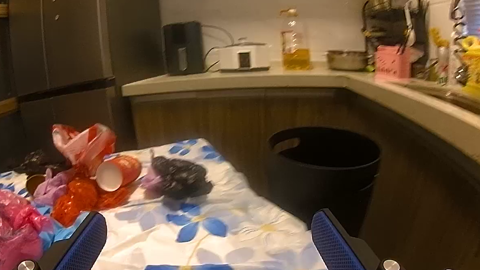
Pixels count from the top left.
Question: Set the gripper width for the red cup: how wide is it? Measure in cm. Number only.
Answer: 5.1

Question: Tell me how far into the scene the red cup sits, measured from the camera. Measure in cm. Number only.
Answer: 40.6

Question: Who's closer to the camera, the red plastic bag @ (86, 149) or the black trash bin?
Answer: black trash bin

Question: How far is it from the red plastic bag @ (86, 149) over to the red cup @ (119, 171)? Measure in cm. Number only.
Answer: 6.9

